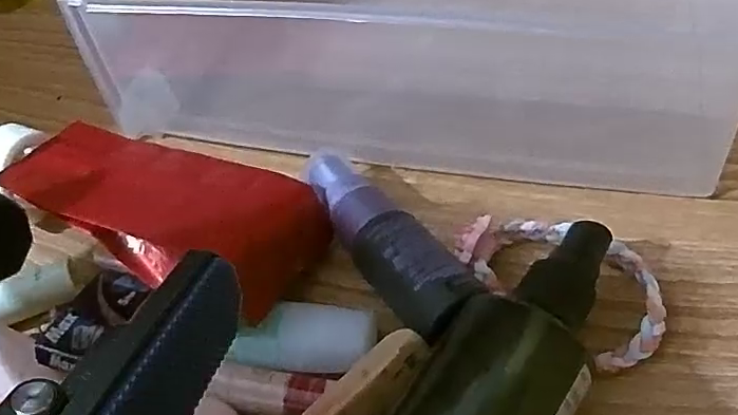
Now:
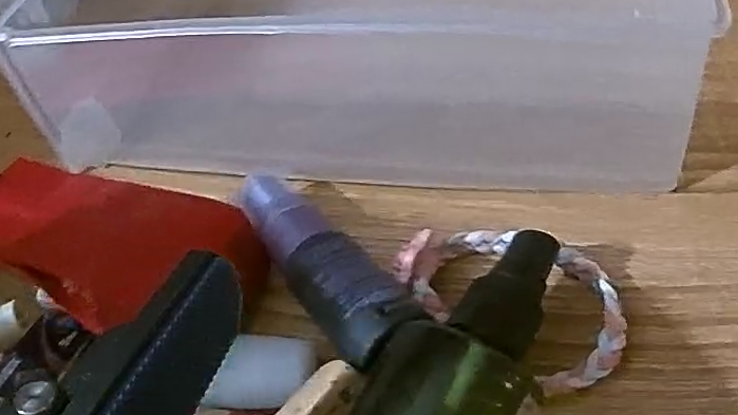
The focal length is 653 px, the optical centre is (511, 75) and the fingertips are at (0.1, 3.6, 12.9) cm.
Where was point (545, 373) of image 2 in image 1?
[593, 352]
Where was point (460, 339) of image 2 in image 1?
[527, 313]
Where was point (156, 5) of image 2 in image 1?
out of view
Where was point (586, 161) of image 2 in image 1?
[631, 163]
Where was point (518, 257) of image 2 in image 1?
[576, 244]
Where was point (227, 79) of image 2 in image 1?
[285, 61]
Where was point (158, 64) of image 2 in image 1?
[221, 41]
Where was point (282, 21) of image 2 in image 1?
[345, 10]
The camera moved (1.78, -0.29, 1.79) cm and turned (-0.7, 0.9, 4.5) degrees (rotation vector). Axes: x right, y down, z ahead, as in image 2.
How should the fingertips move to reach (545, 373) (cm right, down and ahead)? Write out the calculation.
Same point in image 1: (593, 352)
Lens distortion: too large to triangulate
Depth by eye ≈ 17.0 cm
Right of the camera ≈ 1.0 cm
Down from the camera ≈ 8.4 cm
Offset = (right, down, depth) − fingertips = (1.0, 8.4, 17.0) − (0.1, 3.6, 12.9) = (0.9, 4.8, 4.1) cm
Is that point where the fingertips would close? no
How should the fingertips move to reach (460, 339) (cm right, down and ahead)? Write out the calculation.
Same point in image 1: (527, 313)
Lens distortion: significant, but it mostly cancels in the depth
Without the rotation = (527, 313) rotated by (0.7, -0.9, -4.5) degrees = (535, 302)
Shift in x = 535 − 460 = 75 px
Pixels from centre = 535 − 511 = 24 px
Depth = (focal length × move right − pixels from centre × move ahead) / shift = (653 × 1.78 − 24 × 1.79) / 75 = (1162.34 − 42.96) / 75 = 1119.38 / 75 = 14.9 cm
Right of the camera ≈ -1.2 cm
Down from the camera ≈ 6.4 cm
Offset = (right, down, depth) − fingertips = (-1.2, 6.4, 14.9) − (0.1, 3.6, 12.9) = (-1.3, 2.8, 2.0) cm
Is that point where the fingertips would close? no
